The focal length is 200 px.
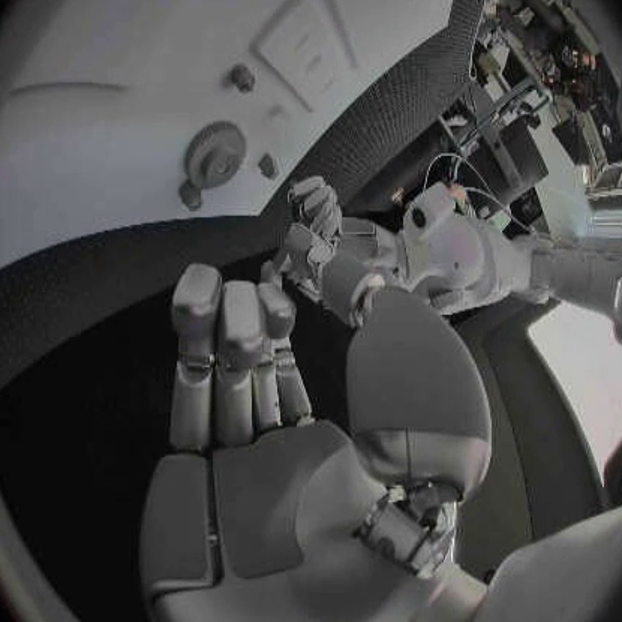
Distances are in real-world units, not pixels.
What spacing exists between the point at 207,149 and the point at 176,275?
20.6cm

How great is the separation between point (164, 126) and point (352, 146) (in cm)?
33.3

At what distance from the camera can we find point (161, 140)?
106 millimetres

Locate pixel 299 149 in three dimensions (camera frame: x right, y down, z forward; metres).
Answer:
(-0.017, -0.179, 0.245)

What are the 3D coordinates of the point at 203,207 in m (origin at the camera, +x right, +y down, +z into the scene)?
(-0.130, -0.099, 0.211)

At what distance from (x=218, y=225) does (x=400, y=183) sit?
1.400 m

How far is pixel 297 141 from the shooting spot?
22.8cm

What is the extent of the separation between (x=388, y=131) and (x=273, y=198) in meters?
0.287

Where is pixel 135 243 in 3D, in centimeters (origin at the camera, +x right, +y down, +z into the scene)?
(-18.8, -5.7, 16.3)

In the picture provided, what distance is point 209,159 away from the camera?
5.60 inches

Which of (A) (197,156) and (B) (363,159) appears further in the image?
(B) (363,159)

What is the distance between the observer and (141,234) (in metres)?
0.162

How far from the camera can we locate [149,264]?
0.209 meters

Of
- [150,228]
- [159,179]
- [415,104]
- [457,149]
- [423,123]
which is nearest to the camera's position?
[159,179]

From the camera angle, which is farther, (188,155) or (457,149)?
(457,149)

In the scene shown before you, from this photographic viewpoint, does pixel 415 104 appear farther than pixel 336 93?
Yes

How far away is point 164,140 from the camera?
0.108 metres

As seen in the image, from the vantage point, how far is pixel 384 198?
1.447m

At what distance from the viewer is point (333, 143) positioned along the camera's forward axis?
0.942 ft

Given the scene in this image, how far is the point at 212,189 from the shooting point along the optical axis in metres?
0.198

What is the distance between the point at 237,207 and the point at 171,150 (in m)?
0.146

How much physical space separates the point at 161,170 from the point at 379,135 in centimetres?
40.8

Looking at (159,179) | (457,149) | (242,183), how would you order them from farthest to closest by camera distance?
(457,149) > (242,183) > (159,179)
